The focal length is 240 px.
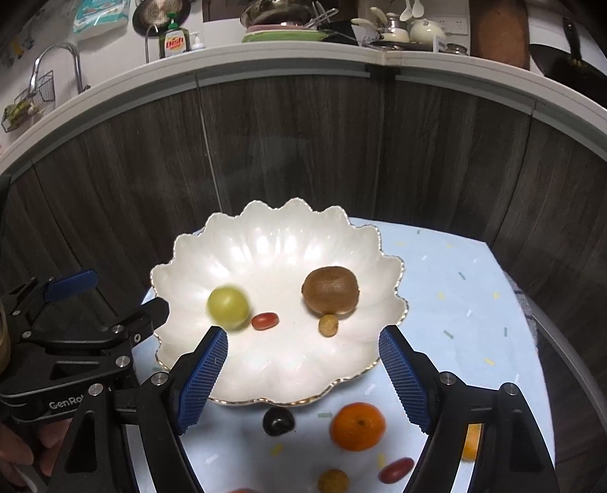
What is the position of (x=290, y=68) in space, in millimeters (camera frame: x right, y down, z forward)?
(-27, -369, 408)

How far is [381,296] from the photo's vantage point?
0.836 feet

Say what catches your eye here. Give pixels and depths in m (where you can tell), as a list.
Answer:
- pale blue cloth [458,299]: 0.283 m
- orange mandarin [358,426]: 0.153 m
- small yellow-brown fruit [333,482]
- red grape tomato [264,321]: 0.256 m
- dark plum-like fruit [278,421]: 0.170 m

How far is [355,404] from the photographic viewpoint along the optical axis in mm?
175

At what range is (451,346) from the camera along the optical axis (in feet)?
0.76

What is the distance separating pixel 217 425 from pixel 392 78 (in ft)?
2.37

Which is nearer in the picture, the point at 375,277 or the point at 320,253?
the point at 375,277

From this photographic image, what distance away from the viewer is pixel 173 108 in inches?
14.17

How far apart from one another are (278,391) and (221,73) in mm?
507

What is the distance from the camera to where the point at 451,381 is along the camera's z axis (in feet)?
0.21

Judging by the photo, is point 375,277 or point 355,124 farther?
point 355,124

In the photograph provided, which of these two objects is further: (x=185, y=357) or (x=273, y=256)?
(x=273, y=256)

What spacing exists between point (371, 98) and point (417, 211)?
313 millimetres

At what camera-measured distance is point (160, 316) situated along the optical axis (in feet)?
0.43

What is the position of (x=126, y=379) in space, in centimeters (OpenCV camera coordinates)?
(-7.6, 5.5, 7.2)

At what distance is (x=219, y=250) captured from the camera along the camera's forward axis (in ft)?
1.08

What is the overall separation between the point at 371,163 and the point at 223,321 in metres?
0.57

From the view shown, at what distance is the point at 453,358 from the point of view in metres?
0.22
